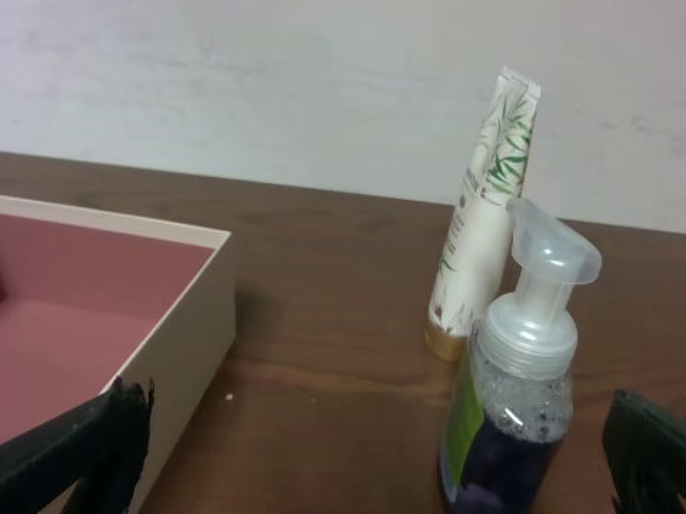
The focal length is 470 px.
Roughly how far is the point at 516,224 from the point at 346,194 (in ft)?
1.37

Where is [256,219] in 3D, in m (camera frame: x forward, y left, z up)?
(0.530, 0.096, 0.043)

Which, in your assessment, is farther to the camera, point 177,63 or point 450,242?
point 177,63

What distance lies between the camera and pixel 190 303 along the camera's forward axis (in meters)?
0.27

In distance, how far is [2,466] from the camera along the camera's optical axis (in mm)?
66

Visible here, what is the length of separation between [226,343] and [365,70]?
0.35 meters

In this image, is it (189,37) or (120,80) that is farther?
(120,80)

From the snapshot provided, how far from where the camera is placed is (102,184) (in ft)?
1.88

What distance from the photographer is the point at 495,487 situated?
20.7cm

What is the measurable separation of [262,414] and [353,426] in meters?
0.06

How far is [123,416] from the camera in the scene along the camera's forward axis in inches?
3.55

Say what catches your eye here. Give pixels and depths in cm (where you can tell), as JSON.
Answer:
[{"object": "white printed tube", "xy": [485, 214], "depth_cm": 28.8}, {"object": "clear pump bottle", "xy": [515, 386]}]

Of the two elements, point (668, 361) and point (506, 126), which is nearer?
point (506, 126)

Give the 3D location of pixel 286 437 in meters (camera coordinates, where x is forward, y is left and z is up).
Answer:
(0.288, 0.034, -0.111)

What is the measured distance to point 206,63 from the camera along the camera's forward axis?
542 millimetres

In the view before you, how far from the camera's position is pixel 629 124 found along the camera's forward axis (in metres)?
0.53

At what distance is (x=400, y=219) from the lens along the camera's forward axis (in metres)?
0.56

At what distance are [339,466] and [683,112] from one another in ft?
1.81
